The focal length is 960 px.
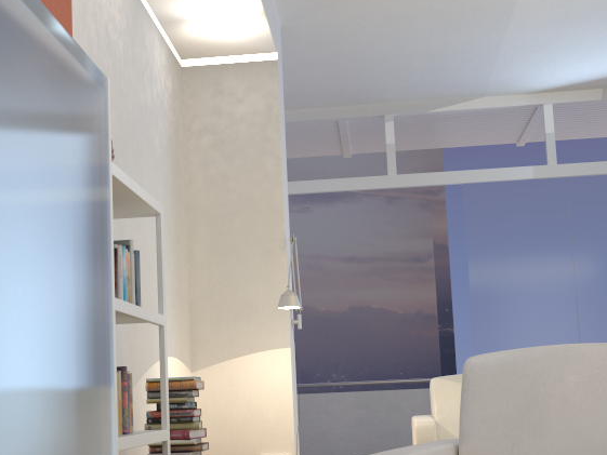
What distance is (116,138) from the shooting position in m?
5.11

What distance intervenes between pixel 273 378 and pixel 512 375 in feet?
12.9

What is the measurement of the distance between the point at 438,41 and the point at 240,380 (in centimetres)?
329

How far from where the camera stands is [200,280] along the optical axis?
6817 millimetres

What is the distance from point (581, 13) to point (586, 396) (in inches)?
214

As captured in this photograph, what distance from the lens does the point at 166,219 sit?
621 cm

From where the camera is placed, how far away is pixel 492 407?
2.84m

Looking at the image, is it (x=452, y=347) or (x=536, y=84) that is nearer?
(x=536, y=84)

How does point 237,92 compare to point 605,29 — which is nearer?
point 237,92

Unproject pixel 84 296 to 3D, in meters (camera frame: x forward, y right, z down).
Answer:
(2.12, -0.49, 0.15)

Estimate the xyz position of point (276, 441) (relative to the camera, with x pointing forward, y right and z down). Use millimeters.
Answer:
(6578, -187, 1486)

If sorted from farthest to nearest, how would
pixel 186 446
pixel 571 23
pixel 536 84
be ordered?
pixel 536 84 > pixel 571 23 > pixel 186 446

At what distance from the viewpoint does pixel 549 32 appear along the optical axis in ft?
26.0

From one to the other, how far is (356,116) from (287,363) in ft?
11.9

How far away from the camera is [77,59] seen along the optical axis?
2194 millimetres

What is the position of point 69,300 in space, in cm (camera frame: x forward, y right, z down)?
(201, -49, 16)

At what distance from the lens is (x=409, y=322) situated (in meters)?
15.9

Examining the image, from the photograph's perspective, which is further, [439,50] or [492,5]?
[439,50]

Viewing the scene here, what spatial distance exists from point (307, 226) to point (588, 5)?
8020mm

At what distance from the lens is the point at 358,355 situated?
15.1 m

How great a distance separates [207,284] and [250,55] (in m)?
1.71

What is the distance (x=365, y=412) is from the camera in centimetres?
1019

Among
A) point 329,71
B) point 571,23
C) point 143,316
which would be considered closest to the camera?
point 143,316
